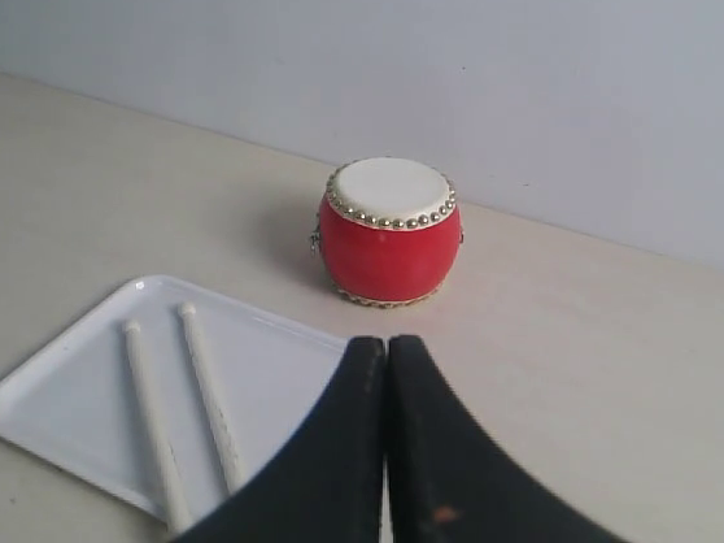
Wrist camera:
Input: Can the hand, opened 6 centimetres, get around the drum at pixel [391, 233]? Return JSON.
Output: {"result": false}
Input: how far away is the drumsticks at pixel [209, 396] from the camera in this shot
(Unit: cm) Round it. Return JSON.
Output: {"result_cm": 49}
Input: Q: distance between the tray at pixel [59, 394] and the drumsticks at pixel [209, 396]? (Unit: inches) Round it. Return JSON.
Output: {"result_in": 4}
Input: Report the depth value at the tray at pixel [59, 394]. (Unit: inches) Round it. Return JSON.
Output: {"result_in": 19}
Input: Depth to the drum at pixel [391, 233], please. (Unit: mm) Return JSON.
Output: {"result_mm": 535}
